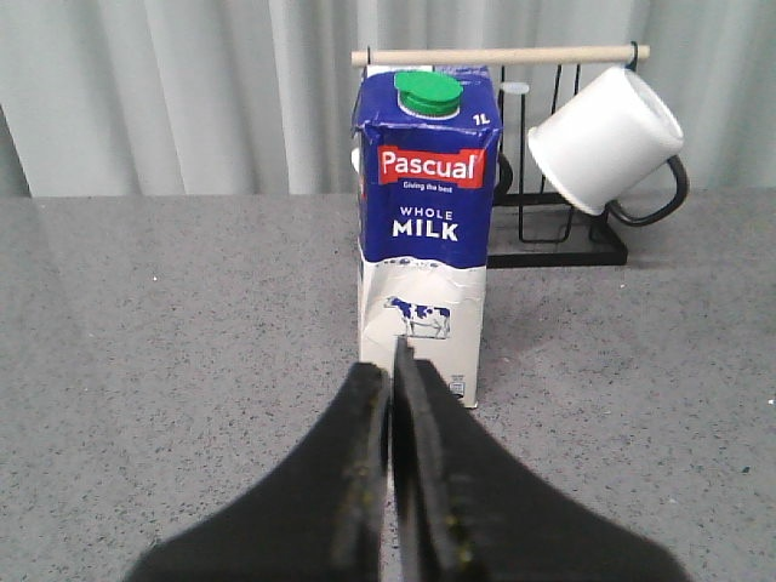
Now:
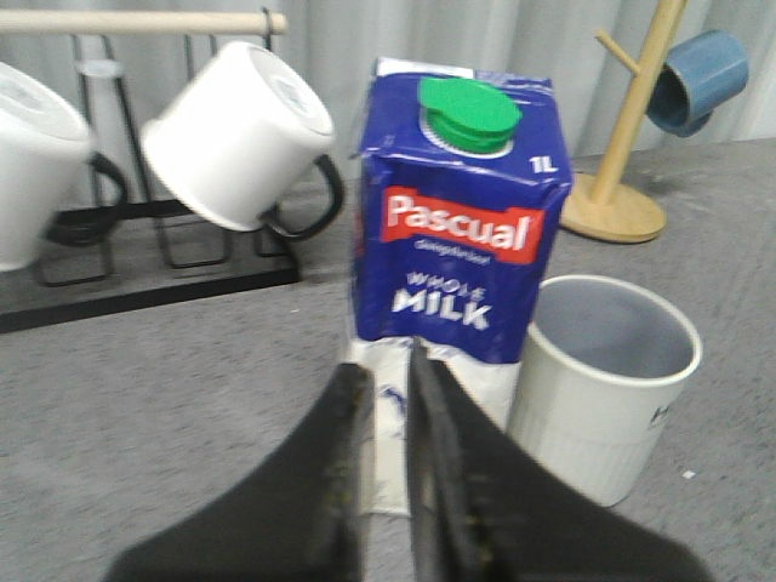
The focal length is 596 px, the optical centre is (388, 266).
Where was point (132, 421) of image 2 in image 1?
[508, 339]
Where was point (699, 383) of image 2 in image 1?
out of view
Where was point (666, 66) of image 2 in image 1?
out of view
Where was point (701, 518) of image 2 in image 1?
out of view
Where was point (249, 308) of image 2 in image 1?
[583, 279]
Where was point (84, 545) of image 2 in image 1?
[489, 404]
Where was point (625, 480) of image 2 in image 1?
out of view
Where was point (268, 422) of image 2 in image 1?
[610, 359]
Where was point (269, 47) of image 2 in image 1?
[635, 71]
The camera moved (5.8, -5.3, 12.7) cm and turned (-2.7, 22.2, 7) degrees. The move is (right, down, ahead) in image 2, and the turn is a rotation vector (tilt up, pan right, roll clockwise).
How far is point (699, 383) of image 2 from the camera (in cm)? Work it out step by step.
Match in image 1: out of view, so can't triangulate
Depth by eye ≈ 40.9 cm
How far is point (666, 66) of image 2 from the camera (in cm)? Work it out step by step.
Match in image 1: out of view, so can't triangulate
Depth by eye ≈ 52.8 cm
